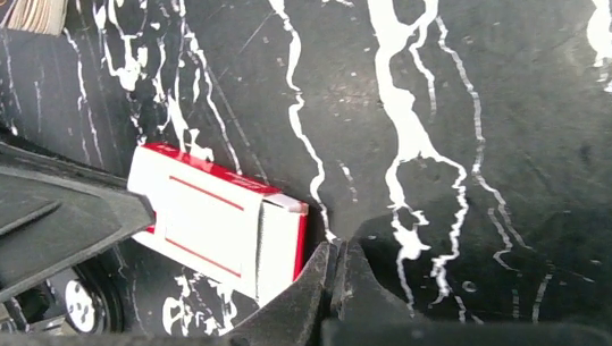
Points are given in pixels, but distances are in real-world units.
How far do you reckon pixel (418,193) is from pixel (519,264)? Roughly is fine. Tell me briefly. Looks like 3 cm.
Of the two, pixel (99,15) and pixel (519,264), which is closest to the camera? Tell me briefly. Pixel (519,264) is nearer the lens.
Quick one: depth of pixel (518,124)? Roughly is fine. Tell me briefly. Somewhere near 11 cm.
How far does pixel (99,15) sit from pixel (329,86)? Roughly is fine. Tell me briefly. ~13 cm
